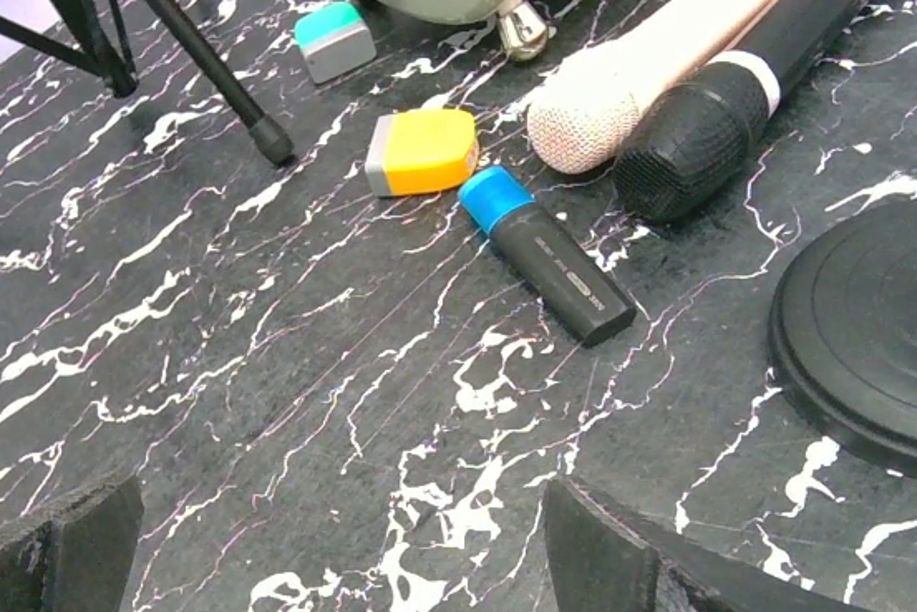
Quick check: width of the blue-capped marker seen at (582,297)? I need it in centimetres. around 2.6 cm
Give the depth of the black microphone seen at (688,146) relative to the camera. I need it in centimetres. around 27.7 cm
